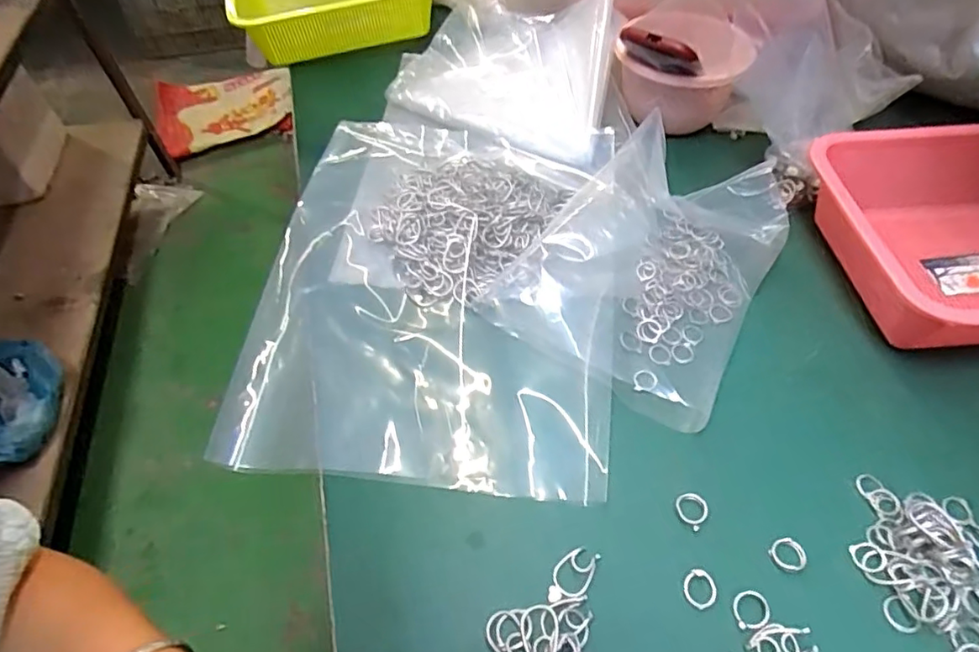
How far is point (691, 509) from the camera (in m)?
0.39
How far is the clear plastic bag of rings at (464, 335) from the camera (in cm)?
49.7
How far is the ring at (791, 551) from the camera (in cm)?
36.9
